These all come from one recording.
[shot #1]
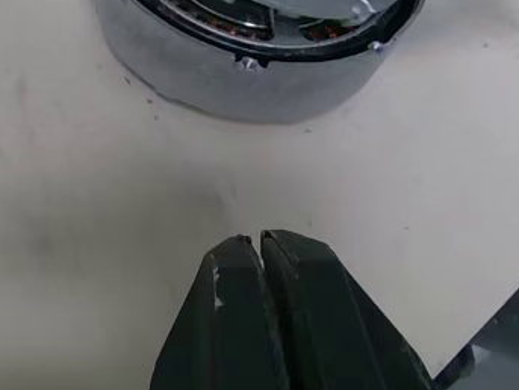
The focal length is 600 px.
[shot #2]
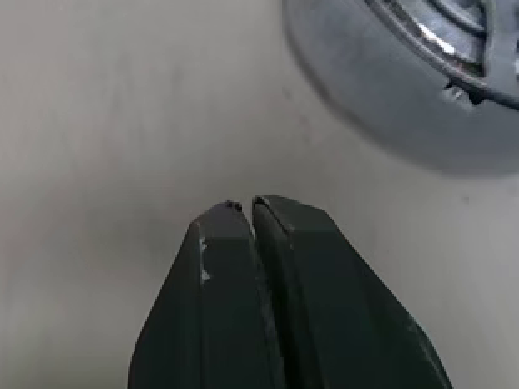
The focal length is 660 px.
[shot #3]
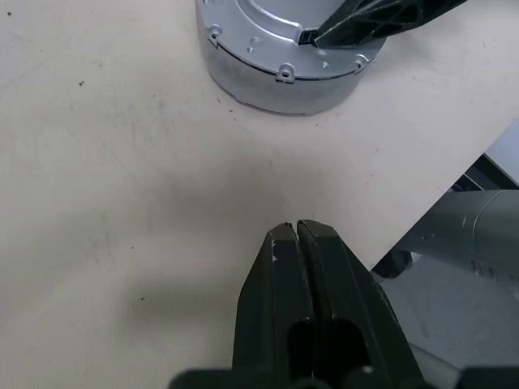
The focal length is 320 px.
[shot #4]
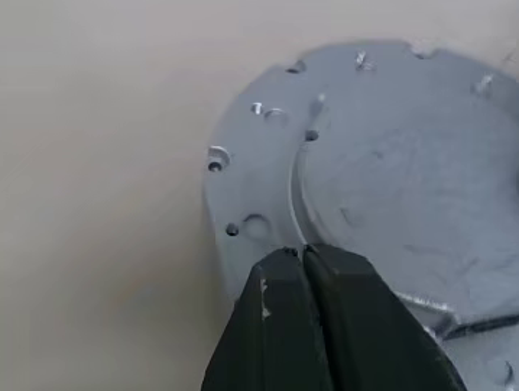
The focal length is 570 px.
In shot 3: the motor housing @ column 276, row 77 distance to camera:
12.9 cm.
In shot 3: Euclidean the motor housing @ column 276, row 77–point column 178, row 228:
7.2 cm.
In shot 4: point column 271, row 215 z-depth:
11.4 cm.
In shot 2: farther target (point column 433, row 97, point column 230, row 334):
Point column 433, row 97.
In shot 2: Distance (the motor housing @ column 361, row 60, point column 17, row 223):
8.1 cm.
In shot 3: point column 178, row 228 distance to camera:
12.4 cm.
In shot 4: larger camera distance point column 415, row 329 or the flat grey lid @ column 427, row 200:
The flat grey lid @ column 427, row 200.
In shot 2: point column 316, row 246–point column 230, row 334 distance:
1.7 cm.
